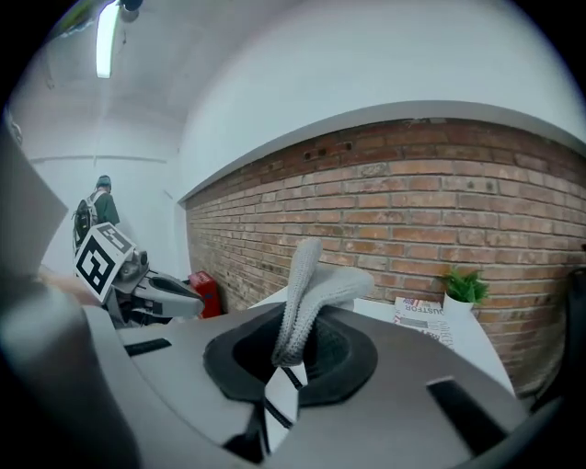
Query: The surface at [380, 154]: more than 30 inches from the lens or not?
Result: No
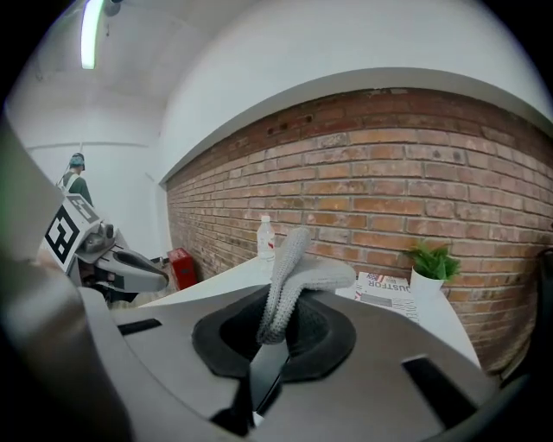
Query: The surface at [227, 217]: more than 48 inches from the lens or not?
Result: No
